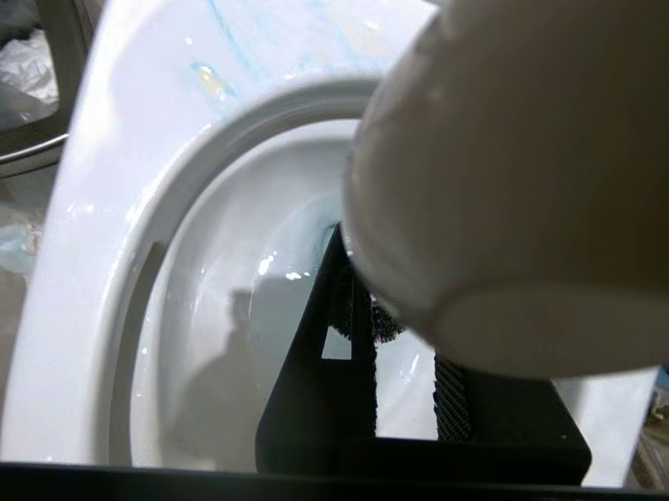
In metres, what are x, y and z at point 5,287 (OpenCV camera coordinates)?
(-0.446, 0.050, 0.625)

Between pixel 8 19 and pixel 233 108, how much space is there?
37.3cm

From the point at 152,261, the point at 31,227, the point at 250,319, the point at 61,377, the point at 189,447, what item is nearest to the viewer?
the point at 61,377

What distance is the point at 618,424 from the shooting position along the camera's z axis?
0.27 m

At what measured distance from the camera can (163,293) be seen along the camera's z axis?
1.017 feet

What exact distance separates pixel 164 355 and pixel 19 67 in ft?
1.19

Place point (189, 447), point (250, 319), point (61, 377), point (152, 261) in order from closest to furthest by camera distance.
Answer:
1. point (61, 377)
2. point (152, 261)
3. point (189, 447)
4. point (250, 319)

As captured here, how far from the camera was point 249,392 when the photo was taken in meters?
0.38

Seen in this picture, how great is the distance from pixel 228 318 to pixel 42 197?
0.844 feet

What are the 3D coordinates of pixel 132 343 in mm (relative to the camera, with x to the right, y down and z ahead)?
(-123, 57, 280)

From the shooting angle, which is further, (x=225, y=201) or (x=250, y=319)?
(x=250, y=319)

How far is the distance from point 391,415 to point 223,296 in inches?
7.04

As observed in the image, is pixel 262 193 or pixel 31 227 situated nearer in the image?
pixel 262 193

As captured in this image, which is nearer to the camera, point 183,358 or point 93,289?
point 93,289

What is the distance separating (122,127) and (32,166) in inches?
7.13

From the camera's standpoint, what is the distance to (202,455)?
334 mm

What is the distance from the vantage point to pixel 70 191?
24.8cm

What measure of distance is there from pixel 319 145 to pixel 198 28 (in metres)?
0.11

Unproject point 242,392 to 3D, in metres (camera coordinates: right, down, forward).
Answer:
(-0.075, 0.117, 0.374)

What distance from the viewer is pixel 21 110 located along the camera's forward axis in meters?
0.42

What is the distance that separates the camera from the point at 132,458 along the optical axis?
0.28m

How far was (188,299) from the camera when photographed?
1.112 ft

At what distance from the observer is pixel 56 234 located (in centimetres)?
24.6
